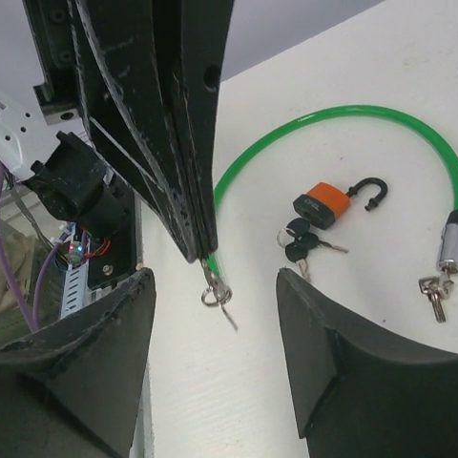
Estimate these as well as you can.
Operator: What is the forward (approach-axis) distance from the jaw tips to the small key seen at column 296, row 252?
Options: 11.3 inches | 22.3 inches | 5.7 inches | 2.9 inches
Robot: 5.7 inches
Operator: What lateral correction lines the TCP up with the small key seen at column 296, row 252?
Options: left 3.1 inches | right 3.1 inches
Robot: right 3.1 inches
